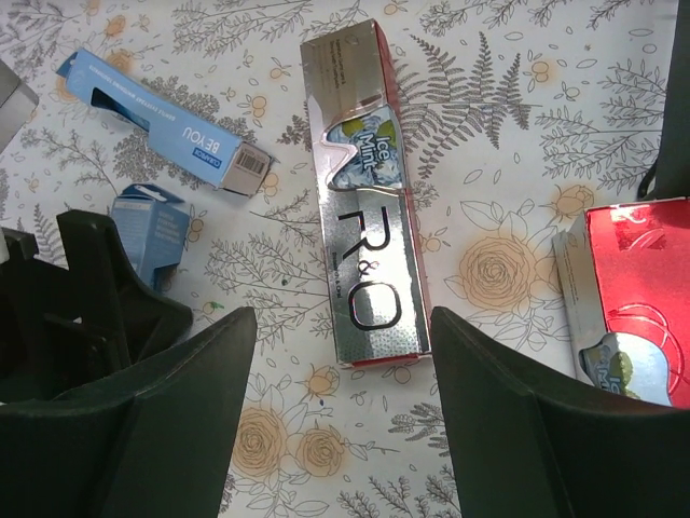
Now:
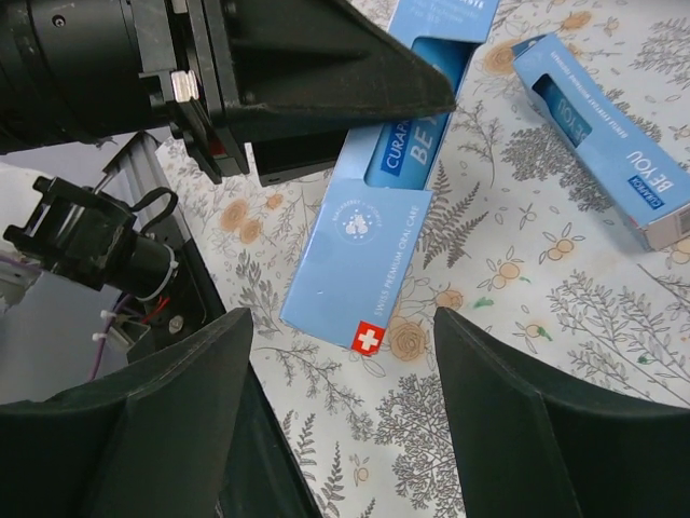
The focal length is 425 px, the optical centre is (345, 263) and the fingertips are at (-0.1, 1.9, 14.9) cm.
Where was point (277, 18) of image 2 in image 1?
out of view
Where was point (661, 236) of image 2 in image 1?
[244, 183]
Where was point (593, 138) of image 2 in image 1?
[154, 130]
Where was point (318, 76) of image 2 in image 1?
out of view
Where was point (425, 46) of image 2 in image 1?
out of view
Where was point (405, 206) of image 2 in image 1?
out of view
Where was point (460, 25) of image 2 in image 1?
out of view
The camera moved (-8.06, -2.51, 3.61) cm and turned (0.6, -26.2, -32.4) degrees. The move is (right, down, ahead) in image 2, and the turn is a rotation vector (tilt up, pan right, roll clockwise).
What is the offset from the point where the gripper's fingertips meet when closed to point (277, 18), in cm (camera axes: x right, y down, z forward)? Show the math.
Match in image 1: out of view, so can't triangulate
Depth by eye ≈ 13.8 cm
Right of the camera = (x - centre x) · depth / focal length = (277 - 345) · 13.8 / 425 = -2.2 cm
Down from the camera = (y - centre y) · depth / focal length = (18 - 263) · 13.8 / 425 = -8.0 cm
From the fingertips = (right, down, depth) - fingertips = (-2.2, -8.0, 13.8) - (-0.1, 1.9, 14.9) = (-2.1, -9.9, -1.1) cm
If I closed now, would that point be between the fingertips? no
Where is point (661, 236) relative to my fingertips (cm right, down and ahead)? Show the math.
Match in image 1: (244, 183)
Lens distortion: small
Corrected for the turn = (244, 183) rotated by (-0.6, 26.2, 32.4) degrees = (491, 199)
Parallax in x = 491 - 661 = -170 px
Pixels from centre = 491 - 345 = 146 px
Depth = (focal length · move right - pixels from centre · move ahead) / parallax = (425 · (-8.06) - 146 · 3.61) / (-170) = (-3425.5 - 527.06) / (-170) = -3952.56 / (-170) = 23.3 cm
Right of the camera ≈ 17.6 cm
Down from the camera ≈ -1.5 cm
From the fingertips = (right, down, depth) - fingertips = (17.6, -1.5, 23.3) - (-0.1, 1.9, 14.9) = (17.7, -3.4, 8.4) cm
If I closed now, would that point be between the fingertips? no
